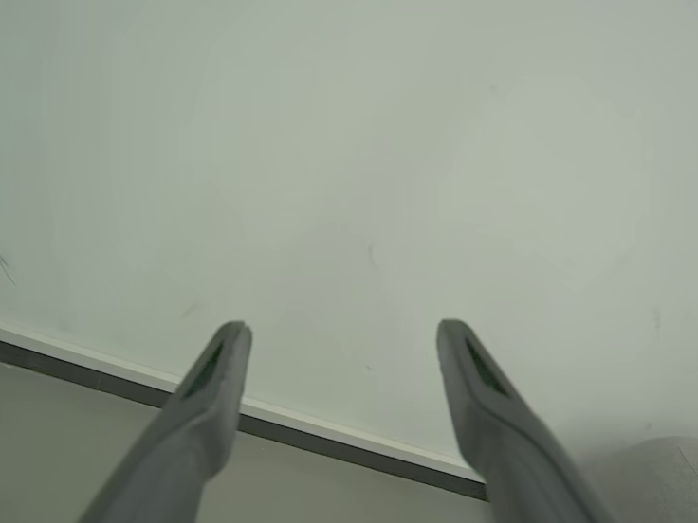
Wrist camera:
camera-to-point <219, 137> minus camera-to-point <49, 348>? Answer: -0.099 metres
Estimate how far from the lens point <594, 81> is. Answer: 0.540 metres
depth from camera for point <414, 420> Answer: 0.740 metres
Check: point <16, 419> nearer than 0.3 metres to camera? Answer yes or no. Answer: no
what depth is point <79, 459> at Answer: 0.583 metres
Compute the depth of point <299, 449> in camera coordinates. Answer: 0.753 metres
